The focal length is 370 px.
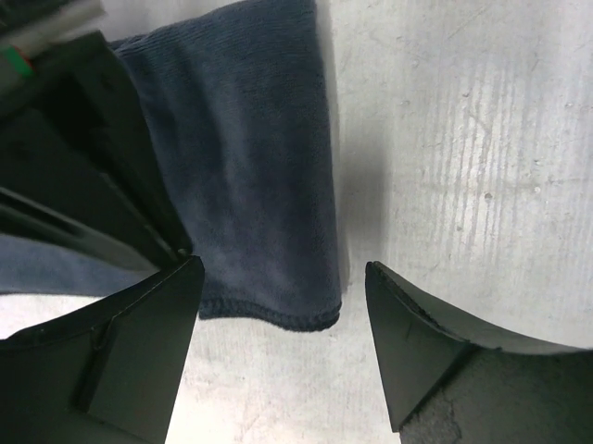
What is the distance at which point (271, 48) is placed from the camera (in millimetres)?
164

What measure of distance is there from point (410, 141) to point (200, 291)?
0.120 m

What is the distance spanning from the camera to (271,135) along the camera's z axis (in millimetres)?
176

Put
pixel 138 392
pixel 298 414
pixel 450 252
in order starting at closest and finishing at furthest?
pixel 138 392 → pixel 450 252 → pixel 298 414

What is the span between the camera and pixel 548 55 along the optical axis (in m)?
0.154

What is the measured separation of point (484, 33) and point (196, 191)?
0.156 m

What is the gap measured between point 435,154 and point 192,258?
12.3 cm

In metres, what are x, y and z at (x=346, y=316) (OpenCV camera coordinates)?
(0.030, 0.053, 0.213)

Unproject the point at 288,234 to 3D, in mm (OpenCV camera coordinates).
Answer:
(-3, 4, 188)

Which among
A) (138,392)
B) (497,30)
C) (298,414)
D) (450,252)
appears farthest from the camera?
(298,414)

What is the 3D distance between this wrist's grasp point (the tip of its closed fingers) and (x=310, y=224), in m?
0.042

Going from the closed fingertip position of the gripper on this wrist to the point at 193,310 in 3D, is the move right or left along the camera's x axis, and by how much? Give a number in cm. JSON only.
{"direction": "left", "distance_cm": 3.4}

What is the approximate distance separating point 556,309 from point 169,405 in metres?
0.189

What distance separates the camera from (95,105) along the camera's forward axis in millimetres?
111

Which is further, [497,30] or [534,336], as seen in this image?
[534,336]

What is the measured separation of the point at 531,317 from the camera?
0.190m

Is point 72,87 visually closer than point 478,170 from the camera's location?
Yes

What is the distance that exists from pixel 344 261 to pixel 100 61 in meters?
0.144

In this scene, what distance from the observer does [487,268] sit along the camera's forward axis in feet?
0.612

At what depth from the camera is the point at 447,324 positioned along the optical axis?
0.272 ft

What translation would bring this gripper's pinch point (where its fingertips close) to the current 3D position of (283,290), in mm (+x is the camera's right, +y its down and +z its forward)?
(-1, 18, 50)

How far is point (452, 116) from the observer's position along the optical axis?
16.9 cm

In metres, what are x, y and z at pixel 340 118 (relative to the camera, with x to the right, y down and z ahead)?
(0.023, -0.053, 0.180)

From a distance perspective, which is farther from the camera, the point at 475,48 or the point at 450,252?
the point at 450,252

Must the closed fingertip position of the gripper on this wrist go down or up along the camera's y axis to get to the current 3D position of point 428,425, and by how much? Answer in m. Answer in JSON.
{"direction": "down", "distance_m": 0.027}

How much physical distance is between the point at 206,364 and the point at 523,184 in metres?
0.217

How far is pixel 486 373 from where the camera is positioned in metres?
0.055
